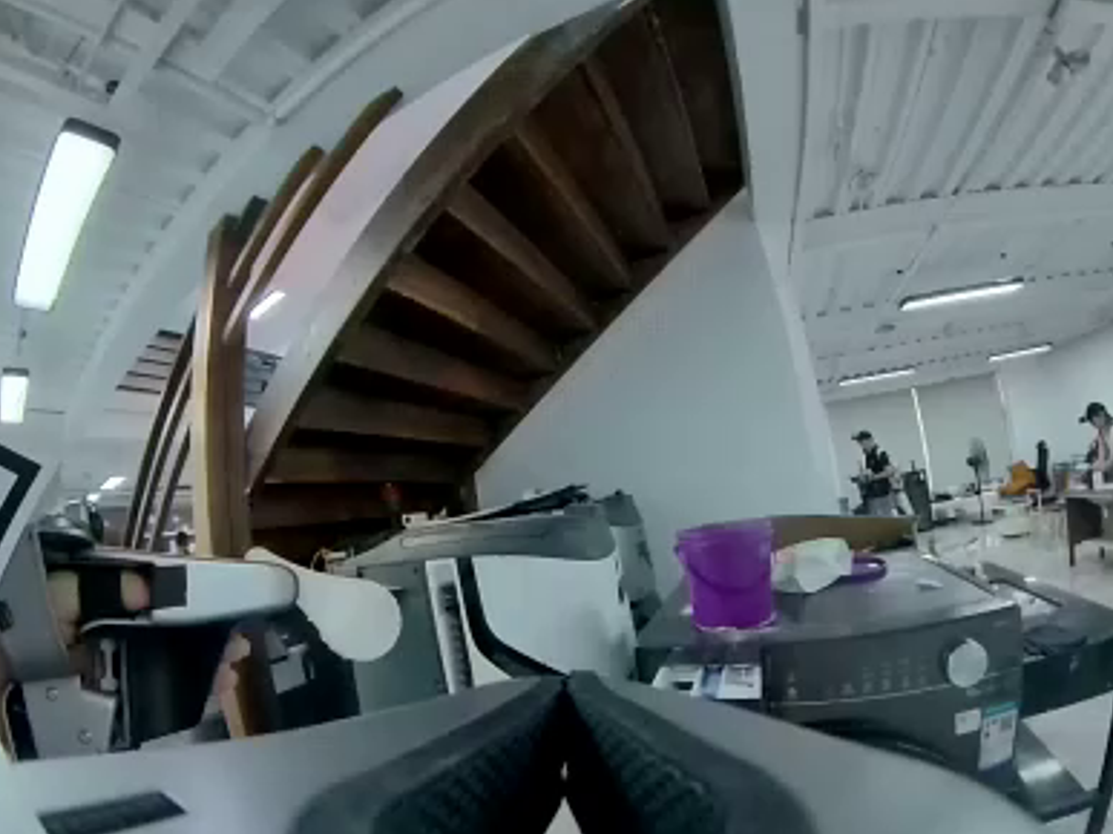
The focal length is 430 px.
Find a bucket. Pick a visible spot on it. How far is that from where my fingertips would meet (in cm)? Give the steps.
Where the fingertips would meet: pixel (552, 670), depth: about 10.7 cm
Bucket: pixel (726, 562), depth: about 66.2 cm
Ahead = object depth - fingertip depth = 66.2 - 10.7 = 55.5 cm
Right of the fingertips: about 24.0 cm
Down from the fingertips: about 9.9 cm
Distance = sqrt(ahead^2 + right^2 + down^2) = sqrt(55.5^2 + 24.0^2 + 9.9^2) = 61.3 cm
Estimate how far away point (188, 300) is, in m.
1.524
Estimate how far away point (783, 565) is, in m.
0.836
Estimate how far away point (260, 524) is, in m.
1.453
